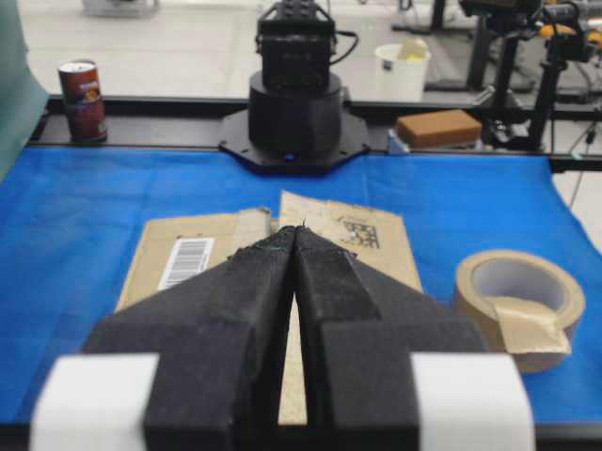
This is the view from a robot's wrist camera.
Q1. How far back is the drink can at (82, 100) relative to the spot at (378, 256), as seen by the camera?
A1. ~394 mm

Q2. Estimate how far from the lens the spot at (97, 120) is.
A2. ~847 mm

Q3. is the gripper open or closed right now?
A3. closed

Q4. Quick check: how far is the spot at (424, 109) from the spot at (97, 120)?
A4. ~479 mm

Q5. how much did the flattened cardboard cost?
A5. can't tell from a photo

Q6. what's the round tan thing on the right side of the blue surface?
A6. a roll of tape

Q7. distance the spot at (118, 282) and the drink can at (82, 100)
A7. ~363 mm

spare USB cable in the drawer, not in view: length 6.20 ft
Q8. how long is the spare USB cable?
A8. 6.20 ft

